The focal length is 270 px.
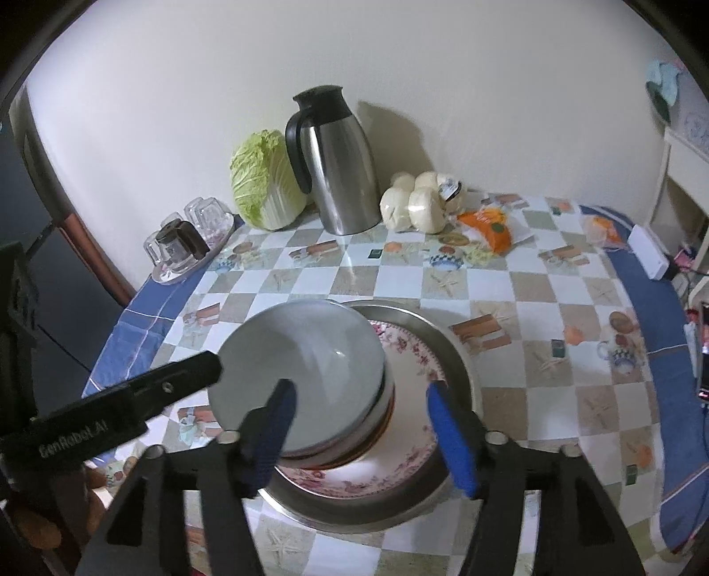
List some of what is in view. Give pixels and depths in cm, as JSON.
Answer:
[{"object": "orange packet", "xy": [488, 226], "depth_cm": 38.3}, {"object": "steel thermos jug", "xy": [337, 164], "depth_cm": 40.6}, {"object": "grey bowl", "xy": [301, 368], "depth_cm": 17.9}, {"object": "cabbage", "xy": [266, 182], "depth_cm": 44.8}, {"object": "floral plate", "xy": [421, 368], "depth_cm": 25.3}, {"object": "round metal pan", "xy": [461, 368], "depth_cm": 22.9}]

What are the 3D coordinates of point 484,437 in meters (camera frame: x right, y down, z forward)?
(0.041, 0.041, 0.075)

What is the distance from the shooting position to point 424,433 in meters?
0.215

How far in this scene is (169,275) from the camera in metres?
0.576

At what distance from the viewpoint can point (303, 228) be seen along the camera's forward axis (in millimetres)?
551

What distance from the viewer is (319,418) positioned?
147 mm

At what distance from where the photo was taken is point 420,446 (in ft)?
0.671

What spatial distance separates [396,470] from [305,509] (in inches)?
3.24

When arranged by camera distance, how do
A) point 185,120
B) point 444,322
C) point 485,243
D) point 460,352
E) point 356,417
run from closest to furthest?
point 356,417 → point 460,352 → point 444,322 → point 485,243 → point 185,120

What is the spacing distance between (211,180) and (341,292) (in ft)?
1.803

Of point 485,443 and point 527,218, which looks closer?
point 485,443

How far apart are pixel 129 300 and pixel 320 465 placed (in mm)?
1724

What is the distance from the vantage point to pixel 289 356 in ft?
0.612

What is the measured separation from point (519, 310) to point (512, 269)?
8.2cm

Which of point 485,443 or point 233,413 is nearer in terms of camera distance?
point 485,443

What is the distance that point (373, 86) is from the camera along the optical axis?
38.2 centimetres

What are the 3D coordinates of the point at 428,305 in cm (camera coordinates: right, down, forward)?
(9.3, -1.0, 35.7)

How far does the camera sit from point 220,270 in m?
0.517
